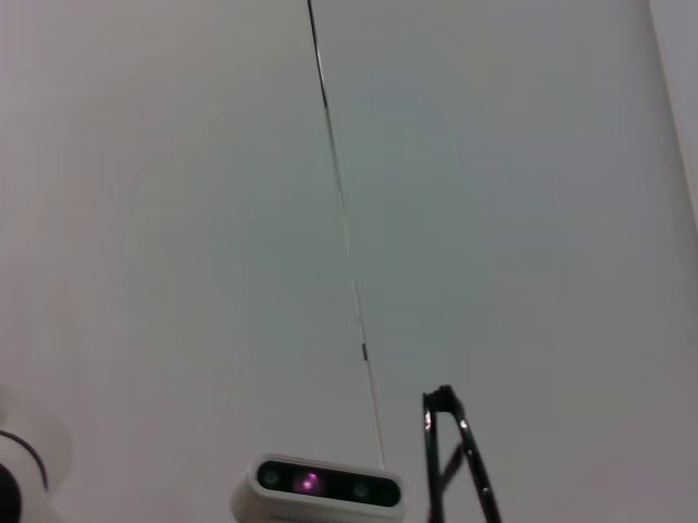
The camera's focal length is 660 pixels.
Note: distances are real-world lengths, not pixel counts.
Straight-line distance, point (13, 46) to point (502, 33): 46.5 cm.
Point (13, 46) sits 63.7 cm from the camera.
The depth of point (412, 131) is 62.1 cm.
